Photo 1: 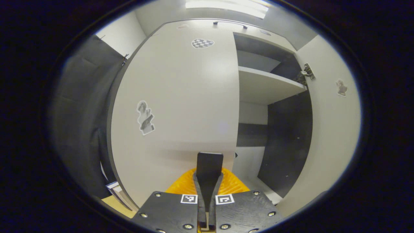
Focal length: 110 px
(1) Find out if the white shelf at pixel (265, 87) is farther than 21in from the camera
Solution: no
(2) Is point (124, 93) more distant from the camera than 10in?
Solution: no
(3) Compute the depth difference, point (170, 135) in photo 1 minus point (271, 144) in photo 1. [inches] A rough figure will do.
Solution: -10in
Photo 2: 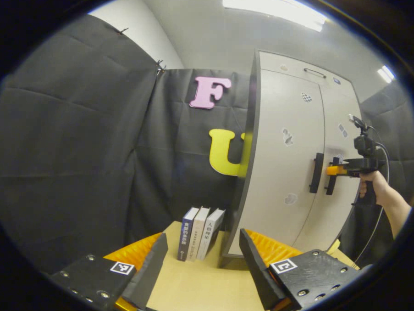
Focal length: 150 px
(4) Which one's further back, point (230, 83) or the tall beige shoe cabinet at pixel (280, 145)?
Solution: point (230, 83)
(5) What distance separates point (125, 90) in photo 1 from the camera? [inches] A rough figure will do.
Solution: 7in
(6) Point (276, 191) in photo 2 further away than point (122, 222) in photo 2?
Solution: no
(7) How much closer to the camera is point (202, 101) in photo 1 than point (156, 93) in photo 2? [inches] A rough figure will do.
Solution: 33in
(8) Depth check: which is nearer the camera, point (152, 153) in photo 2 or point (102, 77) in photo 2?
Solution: point (102, 77) in photo 2
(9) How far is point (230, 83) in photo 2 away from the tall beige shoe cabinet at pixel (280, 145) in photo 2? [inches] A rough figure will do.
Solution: 32in
